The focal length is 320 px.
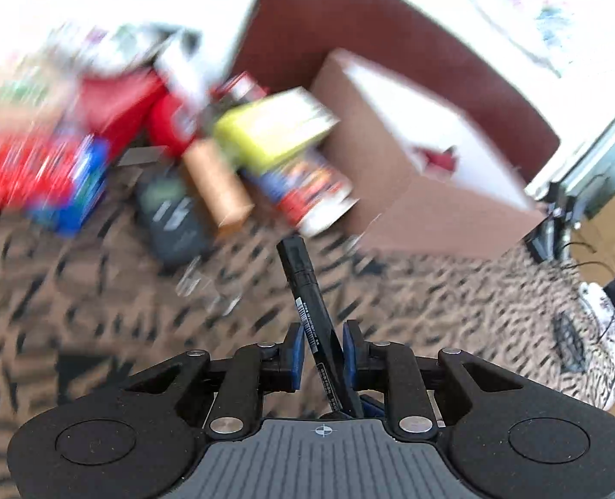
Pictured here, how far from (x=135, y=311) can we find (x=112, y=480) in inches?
7.04

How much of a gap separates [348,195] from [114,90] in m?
0.257

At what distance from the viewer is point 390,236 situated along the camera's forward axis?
327mm

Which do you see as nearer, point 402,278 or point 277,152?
point 277,152

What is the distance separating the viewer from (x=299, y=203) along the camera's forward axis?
29.8cm

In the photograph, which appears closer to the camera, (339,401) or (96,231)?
(339,401)

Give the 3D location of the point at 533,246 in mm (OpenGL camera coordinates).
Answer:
(490, 10, -573)

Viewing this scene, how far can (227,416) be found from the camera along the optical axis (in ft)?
0.205

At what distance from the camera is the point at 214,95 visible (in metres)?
0.364

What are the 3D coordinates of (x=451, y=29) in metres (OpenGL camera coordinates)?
(0.235, 0.371, -0.403)

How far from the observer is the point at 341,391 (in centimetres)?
13.8

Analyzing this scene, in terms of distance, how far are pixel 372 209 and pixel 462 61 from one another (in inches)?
14.73

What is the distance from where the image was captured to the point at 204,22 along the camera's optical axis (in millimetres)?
324

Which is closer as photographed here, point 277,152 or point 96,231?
point 96,231

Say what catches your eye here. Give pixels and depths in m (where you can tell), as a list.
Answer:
- blue pack (79,187)
- red-printed bag (10,169)
- printed packet (308,187): 0.310 m
- tan carton (218,187): 0.258 m
- red tape roll (170,121): 0.271 m
- yellow box (274,131): 0.294 m

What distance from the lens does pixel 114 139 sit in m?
0.219

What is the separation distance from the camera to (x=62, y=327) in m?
0.162

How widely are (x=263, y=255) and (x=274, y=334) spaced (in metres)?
0.074
